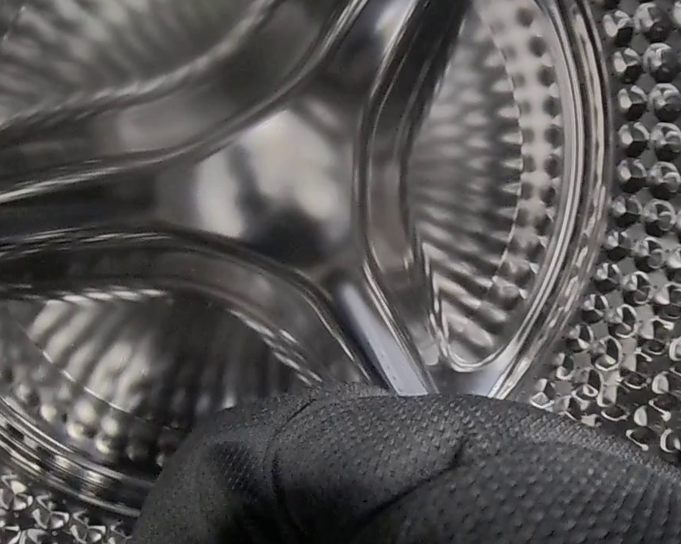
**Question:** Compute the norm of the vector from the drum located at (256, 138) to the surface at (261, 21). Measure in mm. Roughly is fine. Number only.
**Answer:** 58

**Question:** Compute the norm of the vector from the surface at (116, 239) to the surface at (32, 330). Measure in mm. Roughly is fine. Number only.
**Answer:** 82

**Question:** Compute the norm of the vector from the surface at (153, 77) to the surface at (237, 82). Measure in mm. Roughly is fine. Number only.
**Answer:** 41

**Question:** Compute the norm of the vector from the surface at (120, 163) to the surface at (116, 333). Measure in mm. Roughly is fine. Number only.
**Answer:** 97

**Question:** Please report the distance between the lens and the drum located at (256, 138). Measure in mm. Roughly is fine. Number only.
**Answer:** 206

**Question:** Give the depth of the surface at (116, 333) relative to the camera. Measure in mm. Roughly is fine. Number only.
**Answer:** 225

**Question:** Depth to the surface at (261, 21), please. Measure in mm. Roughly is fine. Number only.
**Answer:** 185

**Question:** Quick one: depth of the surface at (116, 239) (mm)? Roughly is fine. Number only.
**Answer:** 217

